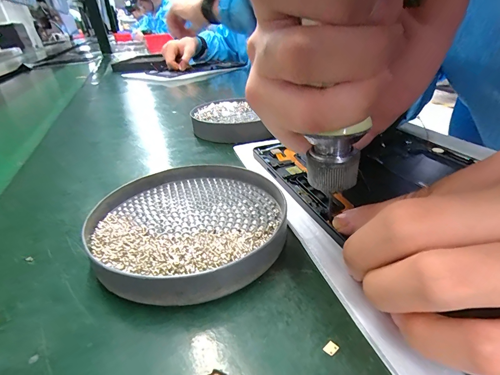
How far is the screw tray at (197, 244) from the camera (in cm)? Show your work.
Endpoints: (81, 235), (286, 235)
Physical size ≈ 12.5 cm
Size in the image = 286 - 81 = 205 px
Focal length ≈ 300 px
Distance = focal length · physical size / size in the image = 300 · 12.5 / 205 = 18.3 cm
